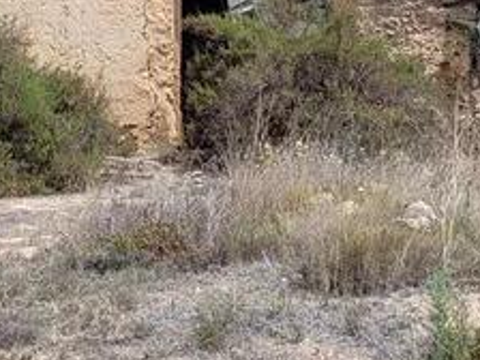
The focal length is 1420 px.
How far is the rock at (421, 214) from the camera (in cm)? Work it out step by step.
Edge pixels: (398, 219), (439, 219)
Real span ~ 21.3 cm
Span in pixels = 439 - 398 = 41 px
Depth = focal length * real span / span in pixels = 1420 * 21.3 / 41 = 737.7 cm
